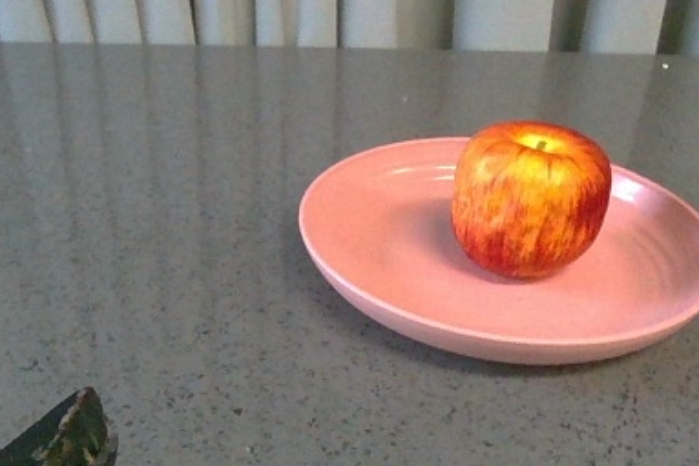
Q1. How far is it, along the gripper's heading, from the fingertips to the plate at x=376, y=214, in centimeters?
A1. 26.4 centimeters

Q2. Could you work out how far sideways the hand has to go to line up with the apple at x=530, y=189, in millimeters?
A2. 72 millimeters right

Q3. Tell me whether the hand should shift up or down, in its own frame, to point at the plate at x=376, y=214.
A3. down

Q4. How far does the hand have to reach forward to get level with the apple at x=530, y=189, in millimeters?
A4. 193 millimeters

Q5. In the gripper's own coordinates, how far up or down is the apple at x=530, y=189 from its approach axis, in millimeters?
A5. 61 millimeters down

